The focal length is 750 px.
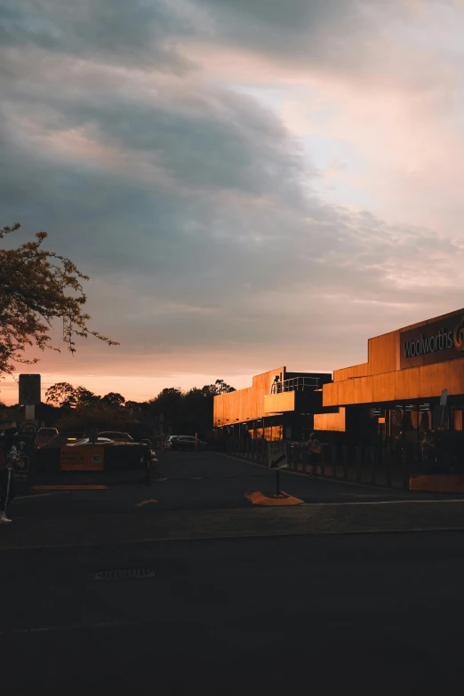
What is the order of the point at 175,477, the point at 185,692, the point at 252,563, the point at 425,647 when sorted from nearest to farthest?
the point at 185,692, the point at 425,647, the point at 252,563, the point at 175,477

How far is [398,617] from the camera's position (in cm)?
673

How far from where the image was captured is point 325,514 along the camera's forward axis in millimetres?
14070

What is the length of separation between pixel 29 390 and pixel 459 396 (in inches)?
790

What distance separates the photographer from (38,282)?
66.0 ft

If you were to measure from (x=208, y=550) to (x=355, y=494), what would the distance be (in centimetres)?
1001

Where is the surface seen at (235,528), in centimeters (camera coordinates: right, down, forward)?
(5, 303, 1264)

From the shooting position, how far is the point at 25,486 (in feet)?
65.2

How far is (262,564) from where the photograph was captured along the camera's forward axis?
952cm

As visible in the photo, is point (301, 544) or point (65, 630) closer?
point (65, 630)

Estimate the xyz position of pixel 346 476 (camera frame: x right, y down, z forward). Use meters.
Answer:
(4.28, 4.83, 28.22)

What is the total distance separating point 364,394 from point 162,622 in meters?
34.3

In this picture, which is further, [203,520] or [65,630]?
[203,520]

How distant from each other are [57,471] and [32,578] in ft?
61.6

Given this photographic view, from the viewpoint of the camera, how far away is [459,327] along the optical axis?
1329 inches

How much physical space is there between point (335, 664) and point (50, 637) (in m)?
2.41

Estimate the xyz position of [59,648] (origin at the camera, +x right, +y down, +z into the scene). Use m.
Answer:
(-1.36, 2.36, 5.92)

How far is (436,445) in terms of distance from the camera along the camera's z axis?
24.3 meters

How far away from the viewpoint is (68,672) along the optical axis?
17.4 feet

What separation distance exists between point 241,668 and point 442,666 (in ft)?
4.66

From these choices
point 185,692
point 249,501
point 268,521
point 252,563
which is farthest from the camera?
point 249,501

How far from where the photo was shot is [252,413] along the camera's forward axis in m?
79.8

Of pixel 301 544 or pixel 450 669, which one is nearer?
pixel 450 669
